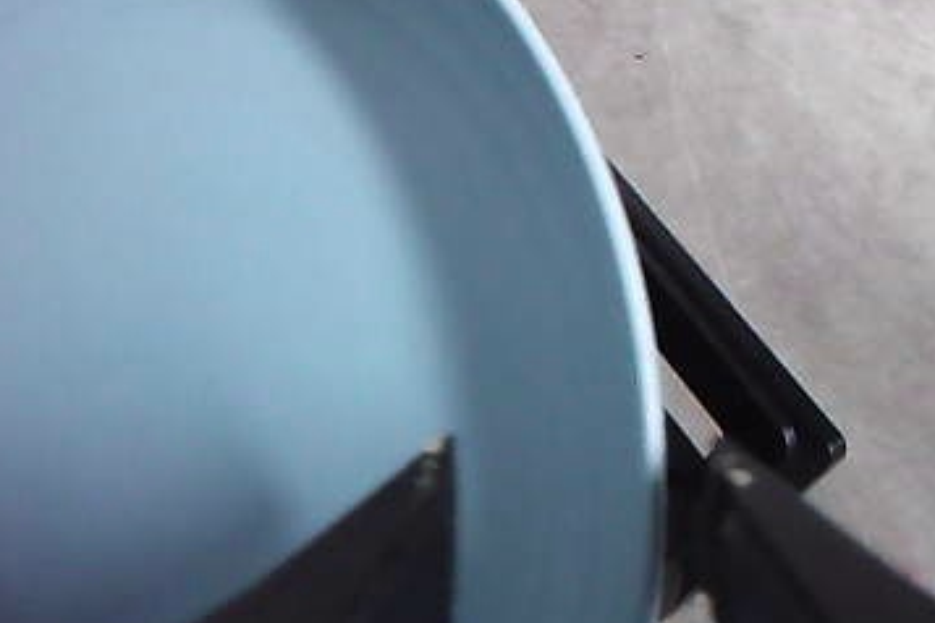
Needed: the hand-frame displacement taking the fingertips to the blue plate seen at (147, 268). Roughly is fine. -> Travel 6 cm to the left, 1 cm up and 5 cm forward.
